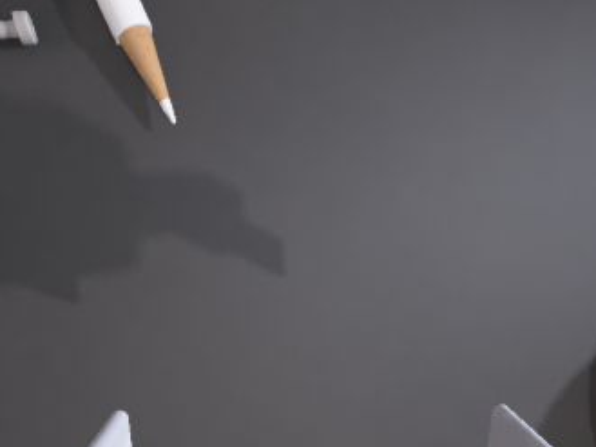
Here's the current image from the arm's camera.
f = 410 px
**distance camera the bolt at (4,29)
Answer in inches. Number only.**
6.5

**Check whether the distance from the camera to the surface at (355,232) is below 5 inches.**
no

**In the actual world, the bolt at (4,29) is how far from the surface at (203,275)? Answer in inches. Number only.**
4.9

**Of the surface at (442,435) and the surface at (129,75), which is a longer way from the camera?**
surface at (442,435)

**Find the depth of the surface at (2,71). Answer in inches. Number only.**
6.7

